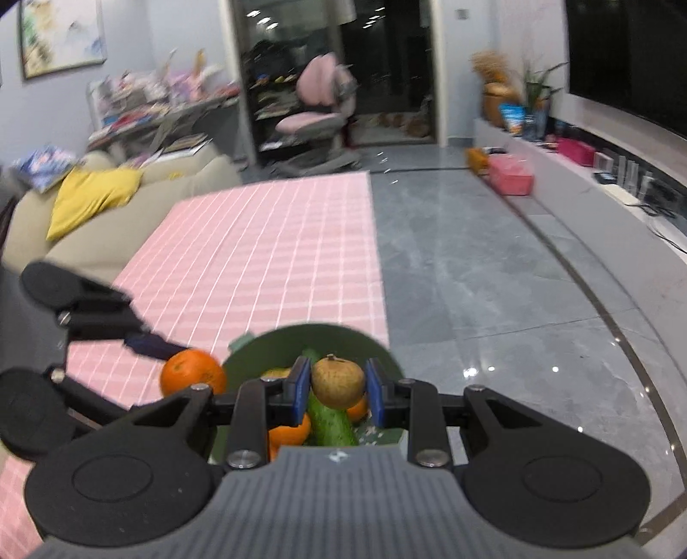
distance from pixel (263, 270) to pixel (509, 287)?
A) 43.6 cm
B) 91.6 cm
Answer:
B) 91.6 cm
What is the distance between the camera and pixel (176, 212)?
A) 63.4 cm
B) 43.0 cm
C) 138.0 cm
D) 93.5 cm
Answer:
D) 93.5 cm
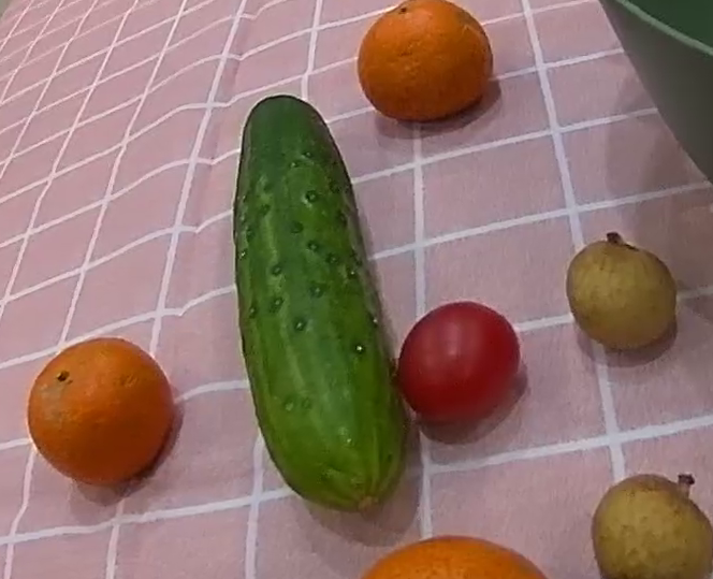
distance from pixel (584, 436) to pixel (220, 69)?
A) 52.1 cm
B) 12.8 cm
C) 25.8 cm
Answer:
C) 25.8 cm
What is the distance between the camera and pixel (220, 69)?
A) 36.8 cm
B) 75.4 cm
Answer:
A) 36.8 cm
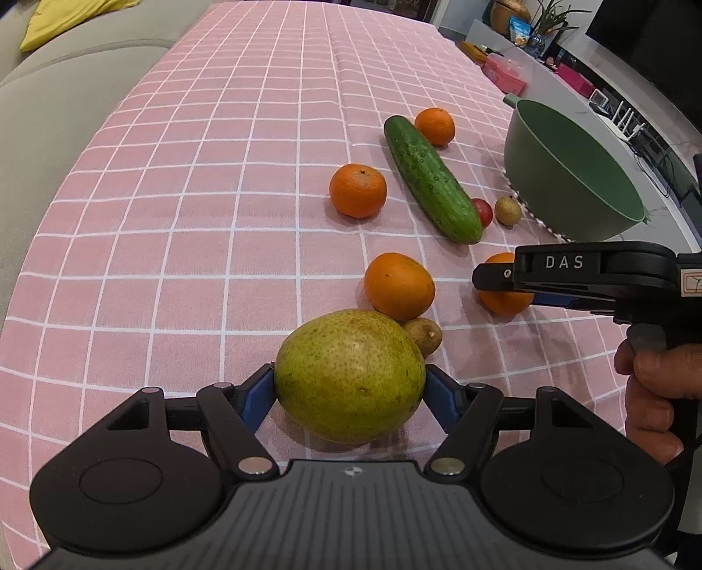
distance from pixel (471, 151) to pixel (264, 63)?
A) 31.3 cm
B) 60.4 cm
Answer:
A) 31.3 cm
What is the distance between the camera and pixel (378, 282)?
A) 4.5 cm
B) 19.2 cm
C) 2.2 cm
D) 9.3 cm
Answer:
B) 19.2 cm
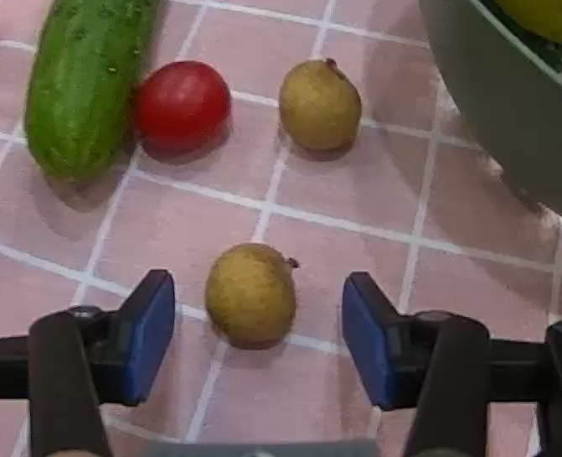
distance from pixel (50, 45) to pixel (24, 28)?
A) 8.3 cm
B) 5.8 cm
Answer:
B) 5.8 cm
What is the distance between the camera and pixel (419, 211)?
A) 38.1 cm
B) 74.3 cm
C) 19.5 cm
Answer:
C) 19.5 cm
